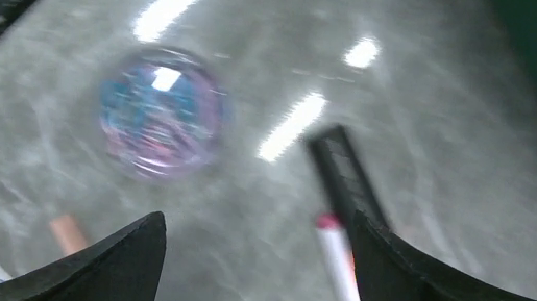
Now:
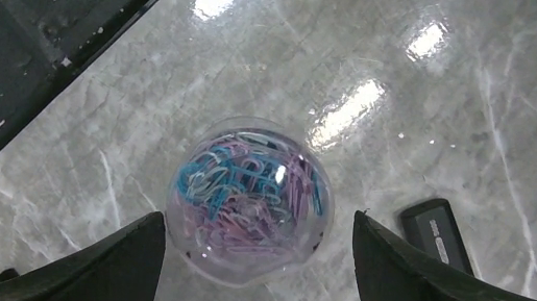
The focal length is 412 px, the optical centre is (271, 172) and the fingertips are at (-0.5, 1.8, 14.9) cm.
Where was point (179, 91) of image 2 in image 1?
[102, 41]
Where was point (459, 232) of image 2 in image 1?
[355, 153]
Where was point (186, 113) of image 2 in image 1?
[110, 59]
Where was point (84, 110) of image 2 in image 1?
[14, 62]
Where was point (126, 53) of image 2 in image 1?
[51, 10]
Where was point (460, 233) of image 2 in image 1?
[356, 154]
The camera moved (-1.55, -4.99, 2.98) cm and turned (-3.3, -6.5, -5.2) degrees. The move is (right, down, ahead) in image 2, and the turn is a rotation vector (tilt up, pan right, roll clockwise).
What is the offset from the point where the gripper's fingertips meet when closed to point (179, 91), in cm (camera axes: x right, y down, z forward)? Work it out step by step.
In image 1: (102, 41)
Lens distortion: small
Without the rotation = (102, 41) rotated by (3.3, 6.5, 5.2) degrees = (165, 7)
Shift in y = 7 - 91 = -84 px
Pixels from centre = 7 - 172 = -165 px
Depth = (focal length × move down - pixels from centre × move ahead) / shift = (412 × (-4.99) - (-165) × 2.98) / (-84) = (-2055.88 - (-491.7)) / (-84) = -1564.18 / (-84) = 18.6 cm
Right of the camera = (x - centre x) × depth / focal length = (179 - 271) × 18.6 / 412 = -4.2 cm
Down from the camera = (y - centre y) × depth / focal length = (91 - 172) × 18.6 / 412 = -3.7 cm
Offset = (right, down, depth) - fingertips = (-4.2, -3.7, 18.6) - (-0.5, 1.8, 14.9) = (-3.7, -5.5, 3.7) cm
Would closing now pinch that exact spot? no
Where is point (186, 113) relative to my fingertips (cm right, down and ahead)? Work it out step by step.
In image 1: (110, 59)
Lens distortion: small
Without the rotation = (110, 59) rotated by (3.3, 6.5, 5.2) degrees = (171, 26)
Shift in y = 26 - 113 = -87 px
Pixels from centre = 26 - 172 = -146 px
Depth = (focal length × move down - pixels from centre × move ahead) / shift = (412 × (-4.99) - (-146) × 2.98) / (-87) = (-2055.88 - (-435.08)) / (-87) = -1620.8 / (-87) = 18.6 cm
Right of the camera = (x - centre x) × depth / focal length = (186 - 271) × 18.6 / 412 = -3.8 cm
Down from the camera = (y - centre y) × depth / focal length = (113 - 172) × 18.6 / 412 = -2.7 cm
Offset = (right, down, depth) - fingertips = (-3.8, -2.7, 18.6) - (-0.5, 1.8, 14.9) = (-3.3, -4.5, 3.7) cm
Would closing now pinch that exact spot? no
